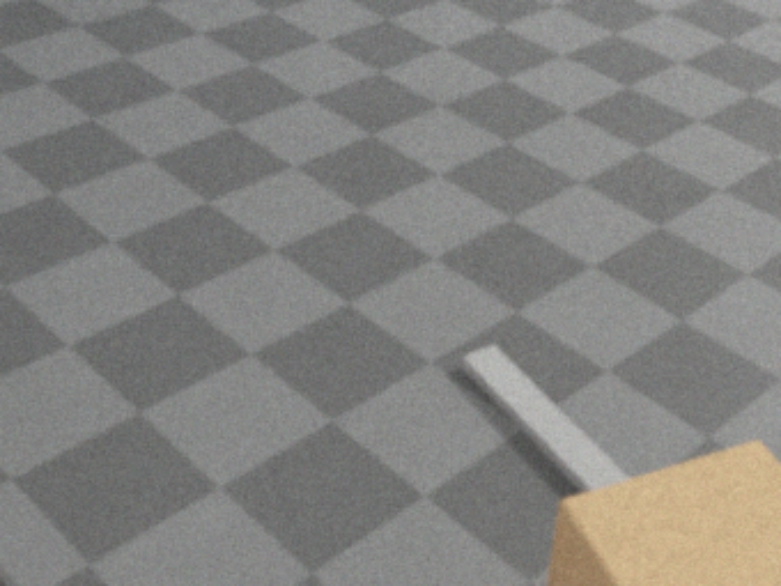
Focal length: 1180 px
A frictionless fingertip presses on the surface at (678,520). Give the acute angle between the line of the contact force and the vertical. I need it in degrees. 0°
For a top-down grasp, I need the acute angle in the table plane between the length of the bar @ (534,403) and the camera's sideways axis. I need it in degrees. 59°
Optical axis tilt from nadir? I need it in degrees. 52°
